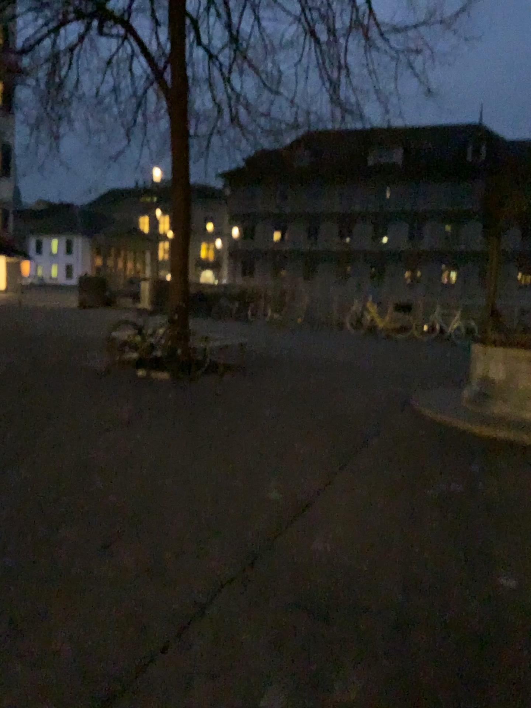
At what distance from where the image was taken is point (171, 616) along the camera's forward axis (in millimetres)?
2307

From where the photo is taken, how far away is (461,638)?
90.7 inches

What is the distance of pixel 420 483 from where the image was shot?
4.15 meters

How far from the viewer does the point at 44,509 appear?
127 inches

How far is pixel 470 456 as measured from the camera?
496 cm

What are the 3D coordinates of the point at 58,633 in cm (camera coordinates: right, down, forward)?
(-75, 104, 216)

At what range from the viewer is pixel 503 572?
289 centimetres

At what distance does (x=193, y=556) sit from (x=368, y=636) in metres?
0.93

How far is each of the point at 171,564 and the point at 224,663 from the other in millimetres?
733

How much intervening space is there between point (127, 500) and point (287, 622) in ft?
4.70

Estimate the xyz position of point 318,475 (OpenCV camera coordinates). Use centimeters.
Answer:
(38, 91, 420)

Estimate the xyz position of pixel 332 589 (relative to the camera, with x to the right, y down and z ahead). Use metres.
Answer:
(0.30, 1.06, 2.60)

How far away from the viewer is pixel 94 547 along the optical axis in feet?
9.27

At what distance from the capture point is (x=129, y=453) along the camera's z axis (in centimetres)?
430

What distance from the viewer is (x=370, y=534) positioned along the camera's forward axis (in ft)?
10.6

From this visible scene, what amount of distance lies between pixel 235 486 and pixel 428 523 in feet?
3.97
